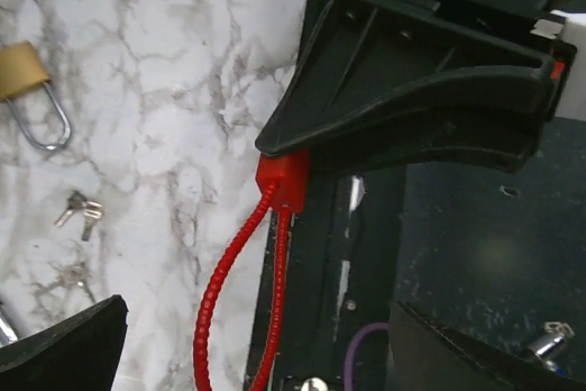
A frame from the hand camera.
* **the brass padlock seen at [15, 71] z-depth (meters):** 0.442
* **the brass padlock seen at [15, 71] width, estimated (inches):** 1.9
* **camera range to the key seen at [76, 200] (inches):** 18.0
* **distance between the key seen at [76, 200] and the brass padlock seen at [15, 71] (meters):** 0.143
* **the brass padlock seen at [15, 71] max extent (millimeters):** 111
